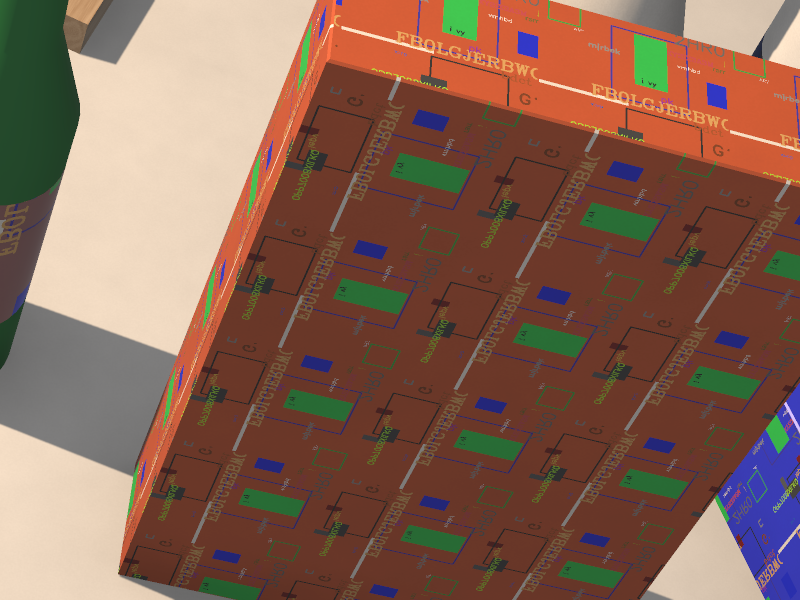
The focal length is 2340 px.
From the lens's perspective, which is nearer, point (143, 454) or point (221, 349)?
point (221, 349)

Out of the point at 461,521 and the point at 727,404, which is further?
the point at 461,521

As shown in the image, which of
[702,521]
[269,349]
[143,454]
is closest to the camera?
[269,349]

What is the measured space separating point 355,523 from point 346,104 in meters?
0.213

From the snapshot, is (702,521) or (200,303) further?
(702,521)

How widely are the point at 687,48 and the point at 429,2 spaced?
0.275 feet

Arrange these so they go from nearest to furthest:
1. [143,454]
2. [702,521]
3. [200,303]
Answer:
[200,303], [143,454], [702,521]

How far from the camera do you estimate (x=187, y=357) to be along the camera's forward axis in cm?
82.7

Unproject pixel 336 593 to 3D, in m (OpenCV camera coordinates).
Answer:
(-0.024, 0.110, 0.880)

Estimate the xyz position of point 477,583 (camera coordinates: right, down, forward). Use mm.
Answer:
(29, 105, 870)

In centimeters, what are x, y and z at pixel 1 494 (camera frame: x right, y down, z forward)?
(-15.1, 7.4, 88.6)

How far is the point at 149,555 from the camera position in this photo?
86.8 cm

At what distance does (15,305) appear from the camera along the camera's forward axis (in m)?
0.884

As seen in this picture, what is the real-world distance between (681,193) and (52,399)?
1.042 ft

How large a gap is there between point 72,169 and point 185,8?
0.394 ft

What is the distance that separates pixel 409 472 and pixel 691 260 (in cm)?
14.7

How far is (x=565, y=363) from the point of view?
76.8 cm

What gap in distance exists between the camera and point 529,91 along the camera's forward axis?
687 millimetres

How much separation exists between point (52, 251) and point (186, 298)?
0.058 meters

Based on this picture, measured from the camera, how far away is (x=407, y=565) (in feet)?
2.833

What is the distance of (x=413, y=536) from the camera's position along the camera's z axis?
849 mm

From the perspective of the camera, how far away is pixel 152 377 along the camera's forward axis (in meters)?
0.941

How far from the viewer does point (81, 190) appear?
38.99 inches
